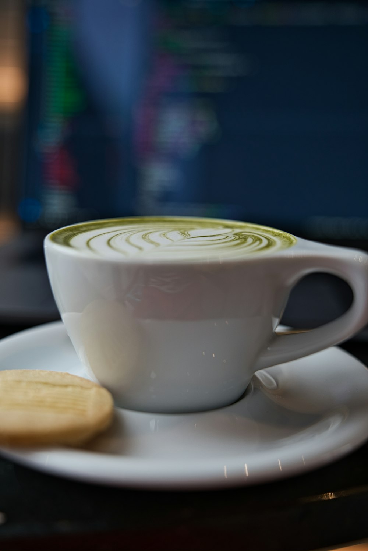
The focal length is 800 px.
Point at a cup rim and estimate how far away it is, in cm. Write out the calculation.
Location: (171, 261)
Opposite edges: (43, 244), (297, 244)
Span in the image = 297 - 43 = 254 px
True span ≈ 9.5 cm
Depth = focal length * true span / span in the image = 800 * 9.5 / 254 = 29.9 cm
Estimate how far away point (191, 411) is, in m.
0.324
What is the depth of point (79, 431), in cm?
27.7
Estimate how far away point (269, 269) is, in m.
0.306
